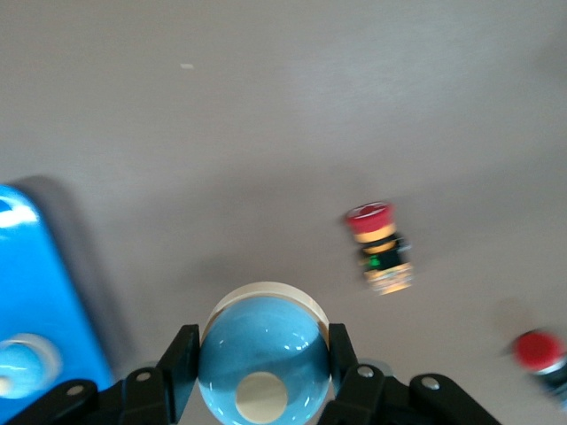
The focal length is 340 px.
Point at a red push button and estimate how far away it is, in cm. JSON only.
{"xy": [378, 247], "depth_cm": 29.7}
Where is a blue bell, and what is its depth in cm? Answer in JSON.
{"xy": [263, 359], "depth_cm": 13.0}
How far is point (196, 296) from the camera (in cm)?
34.9
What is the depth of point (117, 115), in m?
0.311
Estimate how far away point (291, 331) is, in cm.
13.6
